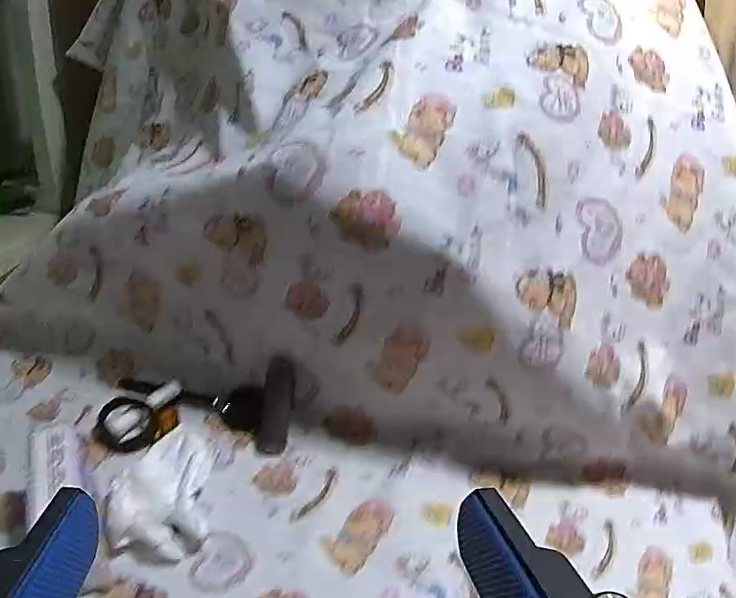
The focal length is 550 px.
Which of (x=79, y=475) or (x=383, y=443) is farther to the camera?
(x=383, y=443)

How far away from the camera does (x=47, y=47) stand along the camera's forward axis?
0.46m

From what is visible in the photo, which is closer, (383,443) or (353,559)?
(353,559)

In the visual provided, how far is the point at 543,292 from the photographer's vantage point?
26.9cm

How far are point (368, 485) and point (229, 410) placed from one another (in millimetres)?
100

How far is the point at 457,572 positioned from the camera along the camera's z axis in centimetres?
24.6

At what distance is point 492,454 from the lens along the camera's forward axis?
0.31 m

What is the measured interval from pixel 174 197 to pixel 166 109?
6.77 inches

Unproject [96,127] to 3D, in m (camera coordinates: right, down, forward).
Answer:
(-0.253, -0.172, 0.460)

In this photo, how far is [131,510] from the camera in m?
0.24

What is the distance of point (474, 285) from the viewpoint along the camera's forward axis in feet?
0.86

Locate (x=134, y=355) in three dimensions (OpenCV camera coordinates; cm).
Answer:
(-16.1, 3.8, 34.9)

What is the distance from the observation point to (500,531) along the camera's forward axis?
97 millimetres

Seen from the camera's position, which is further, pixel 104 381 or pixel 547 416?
pixel 104 381

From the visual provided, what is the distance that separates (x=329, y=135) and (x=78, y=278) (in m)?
0.19

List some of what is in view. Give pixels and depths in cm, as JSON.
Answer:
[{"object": "crumpled white tissue", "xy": [156, 504], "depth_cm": 24.5}]

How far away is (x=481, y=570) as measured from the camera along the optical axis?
99 millimetres

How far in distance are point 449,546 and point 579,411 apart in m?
0.10
